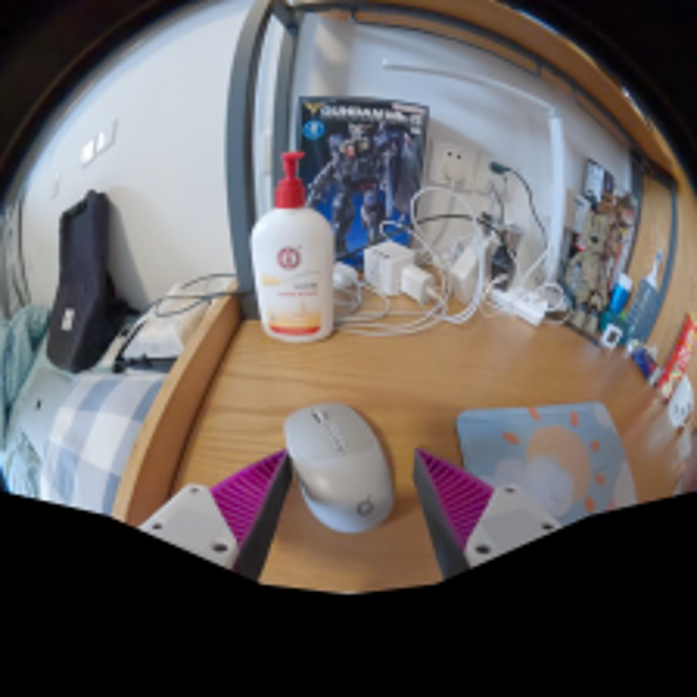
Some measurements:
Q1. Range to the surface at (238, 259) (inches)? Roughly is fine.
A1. That's 13 inches.

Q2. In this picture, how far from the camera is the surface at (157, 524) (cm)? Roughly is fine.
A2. I'd say 6 centimetres.

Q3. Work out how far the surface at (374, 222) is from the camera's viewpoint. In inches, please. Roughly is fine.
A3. The surface at (374, 222) sits about 18 inches away.

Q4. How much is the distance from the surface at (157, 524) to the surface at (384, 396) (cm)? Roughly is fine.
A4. roughly 25 centimetres

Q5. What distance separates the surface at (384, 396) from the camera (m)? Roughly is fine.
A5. Estimated at 0.28 metres.

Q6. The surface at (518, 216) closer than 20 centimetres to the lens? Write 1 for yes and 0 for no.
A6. 0

